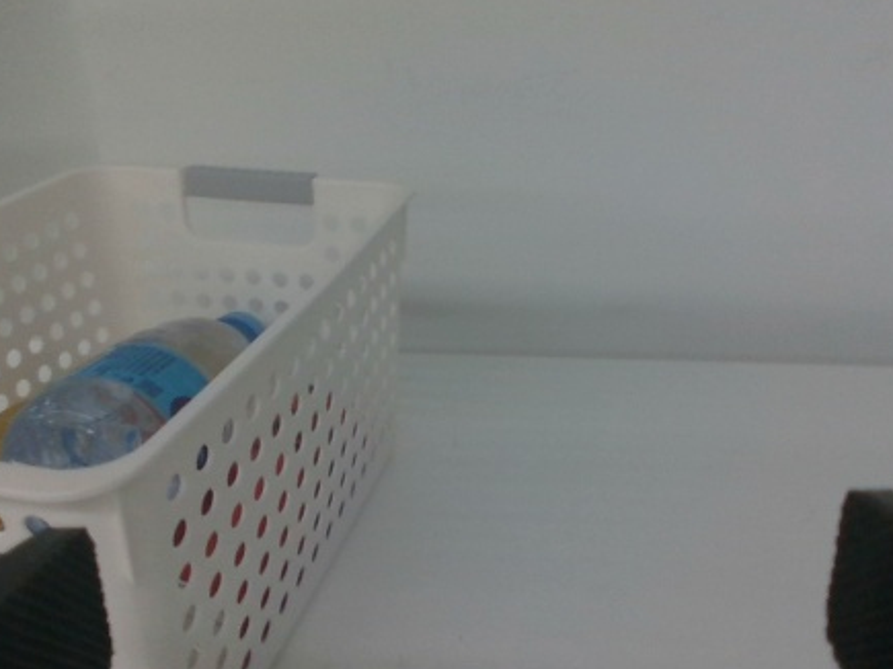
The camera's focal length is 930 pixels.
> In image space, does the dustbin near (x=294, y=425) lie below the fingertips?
No.
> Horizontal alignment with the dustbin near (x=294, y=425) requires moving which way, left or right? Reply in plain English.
Relative to the end effector, the dustbin near (x=294, y=425) falls on the left.
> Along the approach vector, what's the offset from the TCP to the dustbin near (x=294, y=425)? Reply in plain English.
In the gripper's forward direction, the gap from the tips to the dustbin near (x=294, y=425) measures 0.191 m.
